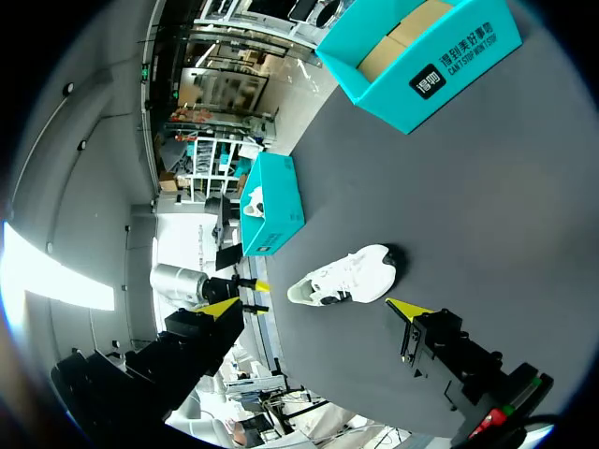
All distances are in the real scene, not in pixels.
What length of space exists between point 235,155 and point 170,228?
259.5 centimetres

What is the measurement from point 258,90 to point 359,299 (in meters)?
5.742

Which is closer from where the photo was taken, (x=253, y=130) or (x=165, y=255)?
(x=253, y=130)

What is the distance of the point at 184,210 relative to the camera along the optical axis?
435.1 centimetres

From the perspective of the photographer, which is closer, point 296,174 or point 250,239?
point 296,174

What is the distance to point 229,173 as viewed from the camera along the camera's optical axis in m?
3.961

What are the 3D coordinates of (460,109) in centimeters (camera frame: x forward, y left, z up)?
(21.5, -24.5, 20.3)

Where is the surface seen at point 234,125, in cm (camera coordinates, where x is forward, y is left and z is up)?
(283.7, 137.1, 179.6)

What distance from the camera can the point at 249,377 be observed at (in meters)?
2.898

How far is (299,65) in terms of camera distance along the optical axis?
248.6cm

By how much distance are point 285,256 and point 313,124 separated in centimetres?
51.9

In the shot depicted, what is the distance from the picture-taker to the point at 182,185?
4.051 meters

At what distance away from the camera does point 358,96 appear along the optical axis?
0.839 feet

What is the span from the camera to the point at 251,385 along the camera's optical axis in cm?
160.1

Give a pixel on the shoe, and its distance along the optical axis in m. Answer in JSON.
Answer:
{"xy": [342, 277], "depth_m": 0.378}

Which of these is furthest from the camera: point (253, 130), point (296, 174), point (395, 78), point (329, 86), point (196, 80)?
point (196, 80)

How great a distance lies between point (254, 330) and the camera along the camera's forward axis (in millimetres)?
1392

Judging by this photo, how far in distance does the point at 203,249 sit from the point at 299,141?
4.493 meters
